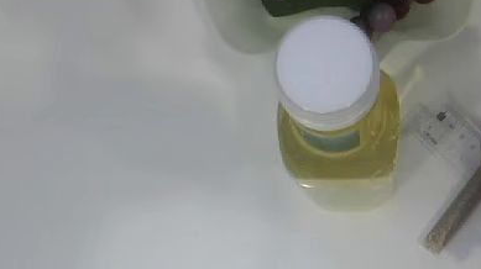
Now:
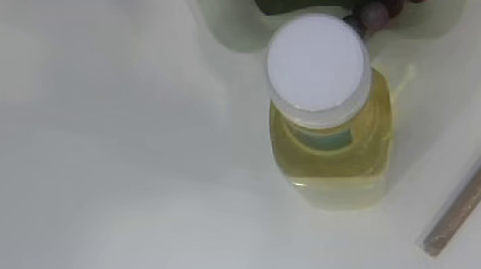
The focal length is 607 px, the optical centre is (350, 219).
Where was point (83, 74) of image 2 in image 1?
[91, 76]
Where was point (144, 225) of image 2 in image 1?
[151, 226]
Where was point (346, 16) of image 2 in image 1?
[354, 17]
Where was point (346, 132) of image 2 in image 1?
[355, 134]
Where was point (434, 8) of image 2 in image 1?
[441, 8]
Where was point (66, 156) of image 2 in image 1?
[74, 157]
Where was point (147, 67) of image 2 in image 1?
[155, 68]
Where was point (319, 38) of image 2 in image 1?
[328, 41]
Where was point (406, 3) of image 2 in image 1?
[413, 4]
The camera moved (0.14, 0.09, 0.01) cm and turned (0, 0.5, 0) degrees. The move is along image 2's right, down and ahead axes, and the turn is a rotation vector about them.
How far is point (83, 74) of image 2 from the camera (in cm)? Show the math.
Match in image 1: (91, 76)
Lens distortion: small
Corrected for the turn = (91, 76) rotated by (0, -0.5, 0) degrees = (85, 75)
Disparity in x = 85 - 83 = 2 px, too small to triangulate
Depth ≈ 44.1 cm
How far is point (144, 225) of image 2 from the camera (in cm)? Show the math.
Match in image 1: (151, 226)
Lens distortion: small
Corrected for the turn = (151, 226) rotated by (0, -0.5, 0) degrees = (145, 226)
Disparity in x = 145 - 144 = 1 px, too small to triangulate
Depth ≈ 42.8 cm
